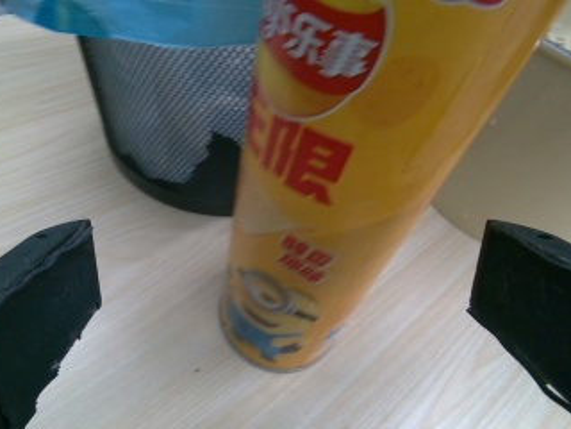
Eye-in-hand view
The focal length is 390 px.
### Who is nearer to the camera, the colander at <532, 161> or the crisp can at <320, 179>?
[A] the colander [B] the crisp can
B

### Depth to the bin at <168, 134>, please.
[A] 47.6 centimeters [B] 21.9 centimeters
B

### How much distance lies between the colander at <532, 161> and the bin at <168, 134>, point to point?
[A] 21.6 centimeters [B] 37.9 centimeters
A

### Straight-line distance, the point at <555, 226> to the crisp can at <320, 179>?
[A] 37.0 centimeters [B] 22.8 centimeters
B

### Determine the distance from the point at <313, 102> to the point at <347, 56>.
1.4 centimeters.

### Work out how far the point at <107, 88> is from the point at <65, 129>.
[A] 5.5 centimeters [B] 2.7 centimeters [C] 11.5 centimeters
C

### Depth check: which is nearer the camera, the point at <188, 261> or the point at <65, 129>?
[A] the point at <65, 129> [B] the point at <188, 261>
B

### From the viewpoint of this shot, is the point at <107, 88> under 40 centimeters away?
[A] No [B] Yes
B

